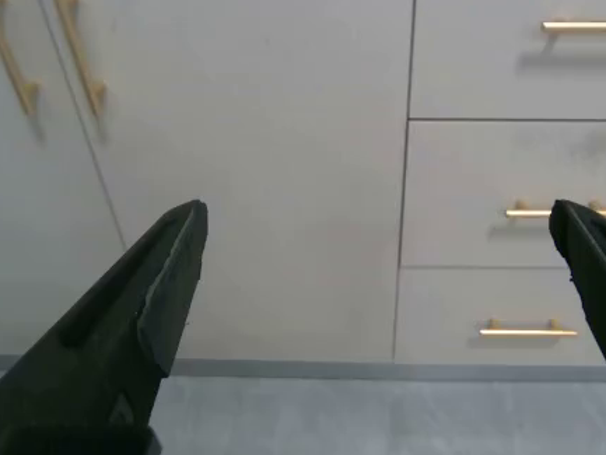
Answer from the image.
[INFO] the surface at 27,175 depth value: 0.657 meters.
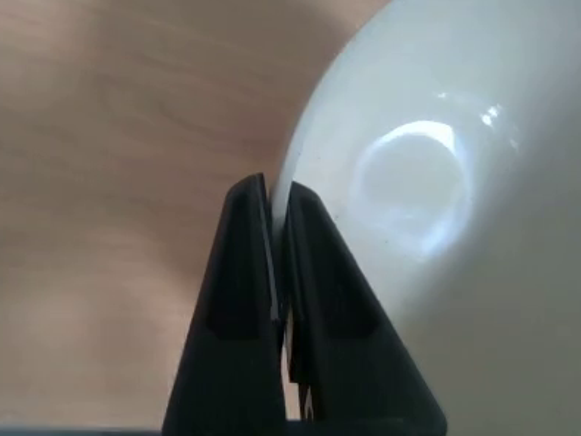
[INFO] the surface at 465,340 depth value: 0.183 meters.
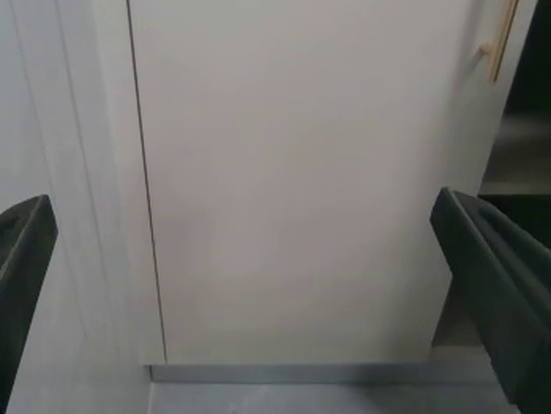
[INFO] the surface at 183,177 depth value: 0.608 meters.
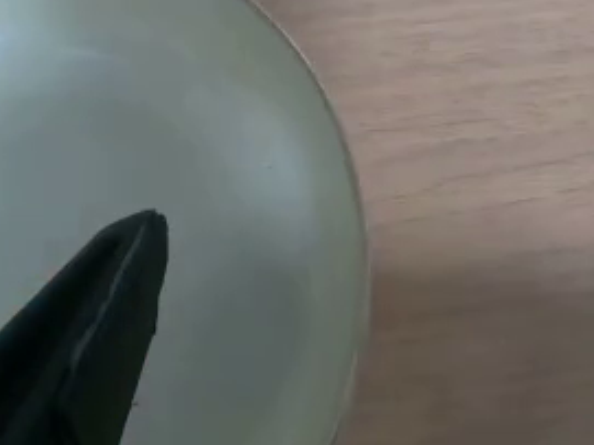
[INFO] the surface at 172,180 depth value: 0.160 meters.
